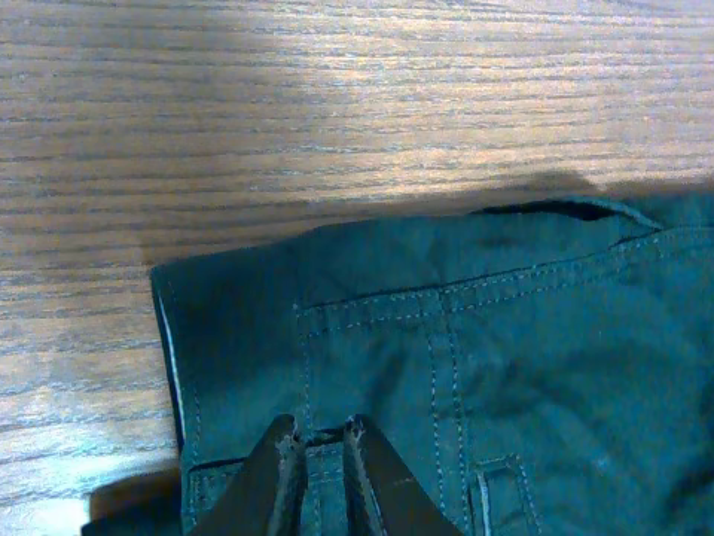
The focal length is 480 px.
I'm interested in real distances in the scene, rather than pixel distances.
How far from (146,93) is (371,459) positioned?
13.7 centimetres

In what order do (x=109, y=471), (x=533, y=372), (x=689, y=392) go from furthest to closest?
(x=689, y=392) → (x=533, y=372) → (x=109, y=471)

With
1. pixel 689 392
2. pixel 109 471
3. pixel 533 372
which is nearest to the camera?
pixel 109 471

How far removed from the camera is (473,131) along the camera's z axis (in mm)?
196

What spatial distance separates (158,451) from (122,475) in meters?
0.012

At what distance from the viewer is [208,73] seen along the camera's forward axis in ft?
0.529

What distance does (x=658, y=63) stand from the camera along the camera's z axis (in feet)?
0.765

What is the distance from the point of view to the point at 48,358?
5.54 inches

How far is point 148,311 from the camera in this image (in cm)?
15.1

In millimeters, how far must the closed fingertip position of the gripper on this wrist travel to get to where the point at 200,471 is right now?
53

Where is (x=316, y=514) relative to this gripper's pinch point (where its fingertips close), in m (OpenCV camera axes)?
(-0.004, 0.036, 0.041)

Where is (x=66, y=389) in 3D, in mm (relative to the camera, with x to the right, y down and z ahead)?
(-89, 37, 142)

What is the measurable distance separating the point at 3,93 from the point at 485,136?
170mm

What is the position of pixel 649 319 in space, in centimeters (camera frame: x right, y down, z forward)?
(11.1, 2.0, 19.0)

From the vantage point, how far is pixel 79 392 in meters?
0.143

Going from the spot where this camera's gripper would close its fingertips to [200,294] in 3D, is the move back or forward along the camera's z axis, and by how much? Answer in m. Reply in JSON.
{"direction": "forward", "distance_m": 0.037}

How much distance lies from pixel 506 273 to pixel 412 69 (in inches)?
3.40

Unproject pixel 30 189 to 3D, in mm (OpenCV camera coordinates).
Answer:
(-100, -24, 141)

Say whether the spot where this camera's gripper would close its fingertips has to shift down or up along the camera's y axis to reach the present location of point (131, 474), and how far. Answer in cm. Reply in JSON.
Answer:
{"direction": "down", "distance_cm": 3.1}

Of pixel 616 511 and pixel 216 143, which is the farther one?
pixel 616 511

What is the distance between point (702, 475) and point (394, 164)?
17.1 cm

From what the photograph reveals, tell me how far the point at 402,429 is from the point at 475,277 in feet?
0.179

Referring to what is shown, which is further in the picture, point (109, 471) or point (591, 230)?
point (591, 230)

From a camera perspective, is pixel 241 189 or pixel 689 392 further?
pixel 689 392

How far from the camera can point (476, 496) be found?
15.9 centimetres

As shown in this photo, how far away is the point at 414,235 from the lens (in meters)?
0.160

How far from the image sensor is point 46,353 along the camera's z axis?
5.53 inches
